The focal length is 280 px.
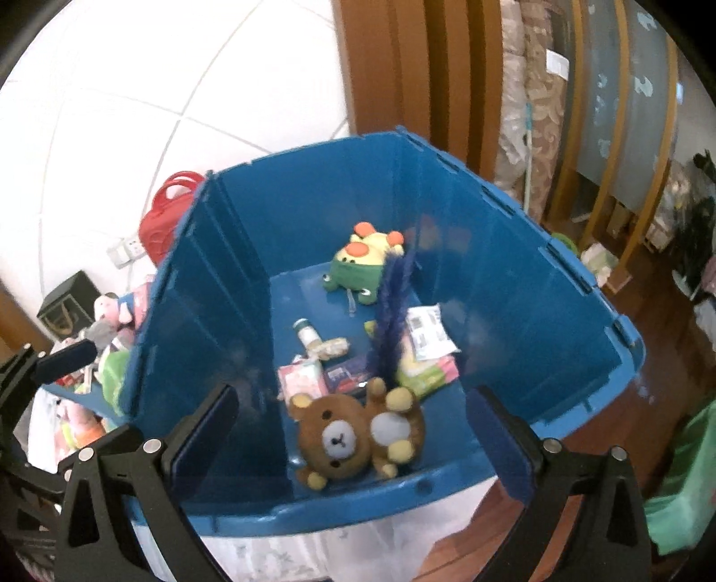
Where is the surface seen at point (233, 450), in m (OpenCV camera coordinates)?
(-0.136, 0.166, 0.265)

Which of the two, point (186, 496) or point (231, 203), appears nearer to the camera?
point (186, 496)

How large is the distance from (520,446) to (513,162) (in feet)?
3.13

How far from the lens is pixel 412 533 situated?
28.8 cm

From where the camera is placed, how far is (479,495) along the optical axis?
0.31 metres

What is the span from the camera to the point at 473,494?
312 mm

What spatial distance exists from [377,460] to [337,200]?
496 millimetres

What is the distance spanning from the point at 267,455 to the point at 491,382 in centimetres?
33.0

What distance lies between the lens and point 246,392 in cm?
35.3

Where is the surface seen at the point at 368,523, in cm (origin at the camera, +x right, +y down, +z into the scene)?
(2.2, 31.1, 30.7)

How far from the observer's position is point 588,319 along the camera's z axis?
172 millimetres

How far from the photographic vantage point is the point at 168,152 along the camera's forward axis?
53.6 centimetres

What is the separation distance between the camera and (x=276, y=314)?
1.913ft

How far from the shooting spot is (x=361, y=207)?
1.920ft

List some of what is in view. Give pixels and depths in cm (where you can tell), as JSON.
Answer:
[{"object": "purple feather", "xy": [391, 313], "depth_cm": 46.4}, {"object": "green bag", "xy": [684, 469]}, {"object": "red bag", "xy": [166, 219], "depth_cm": 53.4}, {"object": "brown bear plush", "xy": [353, 436], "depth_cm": 30.9}]

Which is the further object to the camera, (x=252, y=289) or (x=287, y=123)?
(x=287, y=123)

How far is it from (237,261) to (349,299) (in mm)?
238

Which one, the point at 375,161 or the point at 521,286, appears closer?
the point at 521,286
